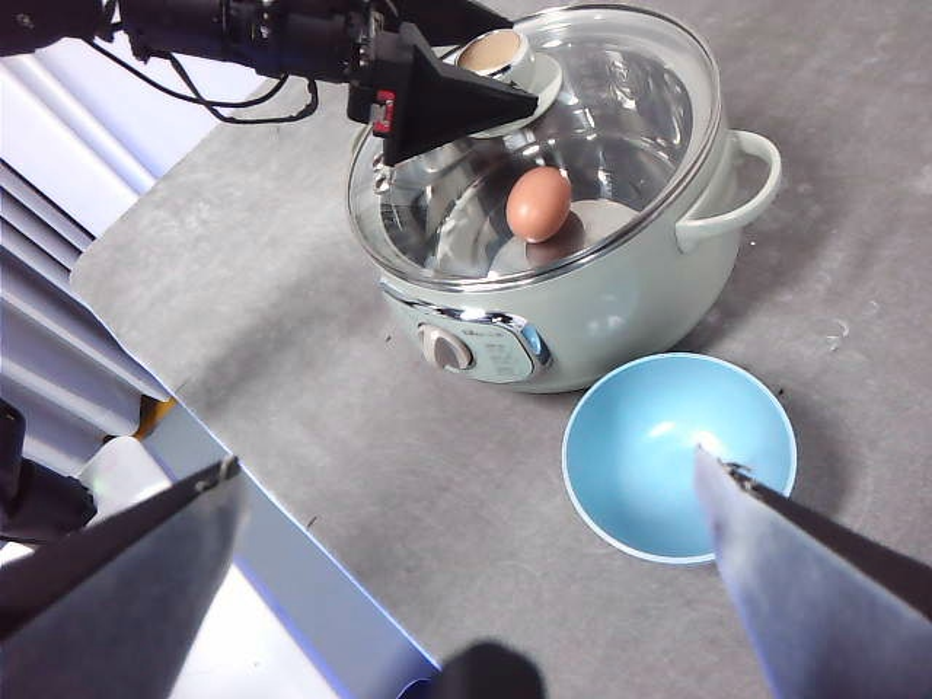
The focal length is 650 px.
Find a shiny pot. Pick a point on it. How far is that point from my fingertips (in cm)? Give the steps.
Where the fingertips would meet: pixel (477, 474), depth ~ 13.4 cm
Shiny pot: pixel (500, 309), depth ~ 36.8 cm
Forward = object depth - fingertip depth = 36.8 - 13.4 = 23.4 cm
Right of the fingertips ~ 1.3 cm
Down from the fingertips ~ -4.7 cm
Total distance = sqrt(forward**2 + right**2 + down**2) = sqrt(23.4**2 + 1.3**2 + (-4.7)**2) = 23.9 cm
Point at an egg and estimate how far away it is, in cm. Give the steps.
Pixel: (539, 197)
Opposite edges: (521, 237), (555, 170)
Size in pixels = sqrt((555 - 521)**2 + (237 - 170)**2) = 75 px
Real size ~ 5.2 cm
Distance from the camera = focal length * real size / size in pixels = 650 * 5.2 / 75 = 45.1 cm
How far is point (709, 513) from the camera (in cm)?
12.6
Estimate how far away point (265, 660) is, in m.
0.448
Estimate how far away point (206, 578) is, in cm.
11.1
